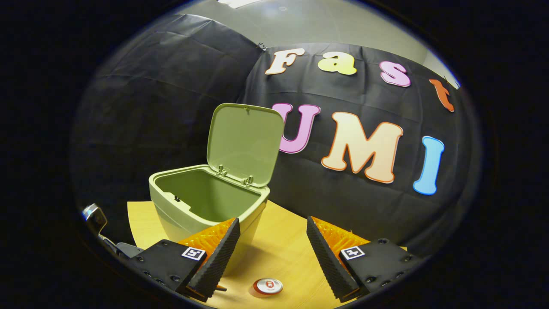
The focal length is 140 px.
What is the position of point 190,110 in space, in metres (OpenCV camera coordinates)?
(-0.576, -0.369, 0.730)

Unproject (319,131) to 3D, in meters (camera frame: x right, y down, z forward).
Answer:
(0.226, -0.164, 0.670)

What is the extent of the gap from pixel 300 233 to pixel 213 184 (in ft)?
1.560

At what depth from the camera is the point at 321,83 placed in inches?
26.07

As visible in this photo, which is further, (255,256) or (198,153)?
(198,153)

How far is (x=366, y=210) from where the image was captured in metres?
0.500

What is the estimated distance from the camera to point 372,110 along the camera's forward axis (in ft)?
1.642

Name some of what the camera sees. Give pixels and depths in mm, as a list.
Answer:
- bin (206, 206): 374 mm

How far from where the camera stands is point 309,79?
71.0 cm

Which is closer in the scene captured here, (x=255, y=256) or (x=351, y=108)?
(x=255, y=256)

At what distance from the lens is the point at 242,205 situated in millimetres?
346

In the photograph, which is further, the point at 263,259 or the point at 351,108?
the point at 351,108

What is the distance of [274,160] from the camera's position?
11.92 inches

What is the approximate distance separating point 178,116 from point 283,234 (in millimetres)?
966

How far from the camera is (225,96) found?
0.921 meters

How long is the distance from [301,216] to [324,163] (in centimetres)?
37.8

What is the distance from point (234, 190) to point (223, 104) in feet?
0.834

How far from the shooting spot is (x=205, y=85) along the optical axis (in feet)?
2.414
